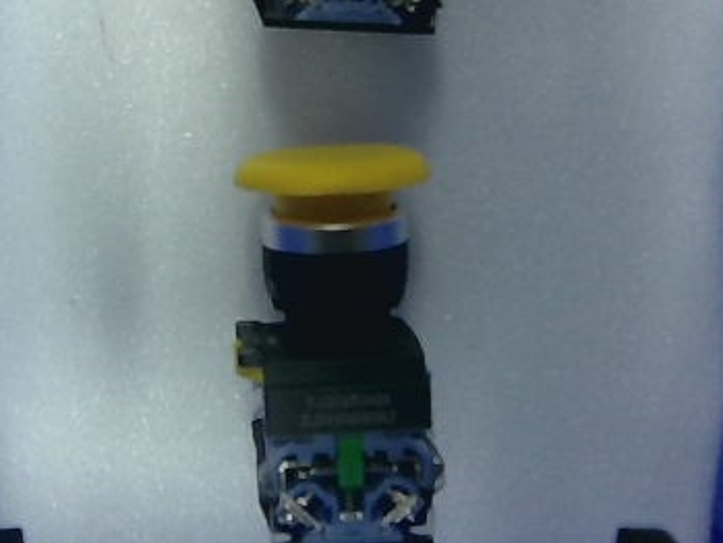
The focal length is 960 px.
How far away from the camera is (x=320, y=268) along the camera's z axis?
0.606ft

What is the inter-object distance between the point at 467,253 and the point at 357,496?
0.194 ft

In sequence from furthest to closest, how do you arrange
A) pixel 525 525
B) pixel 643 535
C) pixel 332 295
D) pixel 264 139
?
pixel 525 525
pixel 264 139
pixel 332 295
pixel 643 535

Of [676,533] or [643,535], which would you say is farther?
[676,533]

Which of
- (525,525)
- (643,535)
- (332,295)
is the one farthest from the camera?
(525,525)

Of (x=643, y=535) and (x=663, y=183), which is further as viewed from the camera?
(x=663, y=183)

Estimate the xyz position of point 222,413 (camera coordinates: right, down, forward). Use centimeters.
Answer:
(-3.2, 3.2, 21.8)

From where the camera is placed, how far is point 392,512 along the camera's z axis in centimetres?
19.5

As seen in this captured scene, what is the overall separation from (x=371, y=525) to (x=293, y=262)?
0.055m

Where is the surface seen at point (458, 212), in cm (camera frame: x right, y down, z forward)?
(2.1, -1.3, 21.6)

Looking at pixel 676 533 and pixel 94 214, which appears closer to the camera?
pixel 94 214

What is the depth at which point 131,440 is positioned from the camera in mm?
217

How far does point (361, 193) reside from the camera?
0.187 meters

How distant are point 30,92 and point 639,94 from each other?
0.132m

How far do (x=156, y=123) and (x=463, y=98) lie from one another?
0.220ft

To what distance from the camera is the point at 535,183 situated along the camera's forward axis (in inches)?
8.50

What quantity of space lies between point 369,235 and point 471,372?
0.054 m

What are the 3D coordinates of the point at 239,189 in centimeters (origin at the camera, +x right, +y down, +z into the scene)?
(-2.7, -1.8, 20.9)

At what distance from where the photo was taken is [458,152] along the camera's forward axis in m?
0.213

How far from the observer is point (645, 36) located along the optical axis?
0.212 meters

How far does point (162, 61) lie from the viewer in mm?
202

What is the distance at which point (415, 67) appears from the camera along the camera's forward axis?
20.8 cm

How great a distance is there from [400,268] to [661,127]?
0.070 m
